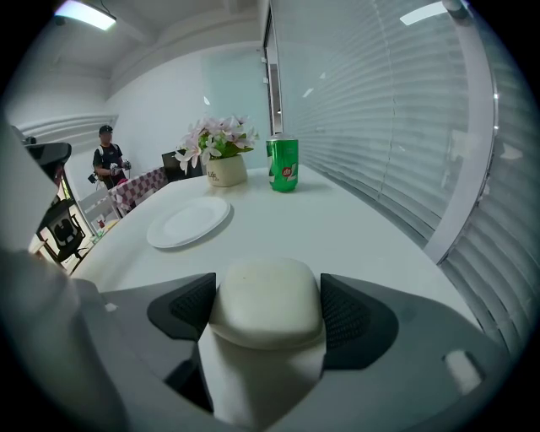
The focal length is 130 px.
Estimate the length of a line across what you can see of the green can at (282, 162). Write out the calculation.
Actual span ~ 6.1 cm
Edges: (267, 162), (298, 162)
Span in pixels = 298 - 267 = 31 px
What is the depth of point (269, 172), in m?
0.262
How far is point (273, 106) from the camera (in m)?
1.563
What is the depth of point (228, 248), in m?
0.148
